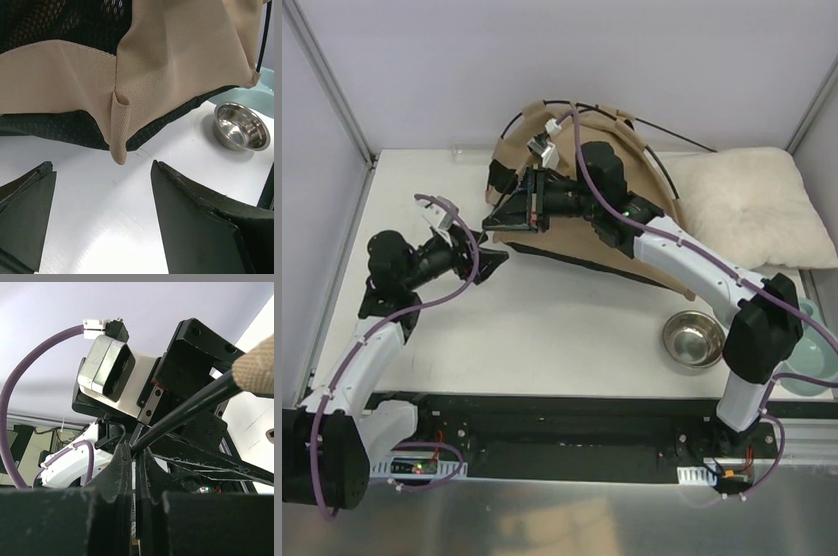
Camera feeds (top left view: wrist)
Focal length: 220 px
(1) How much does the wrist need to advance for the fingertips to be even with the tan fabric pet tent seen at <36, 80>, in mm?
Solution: 62
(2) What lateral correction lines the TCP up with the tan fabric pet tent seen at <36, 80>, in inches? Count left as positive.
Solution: 2.0
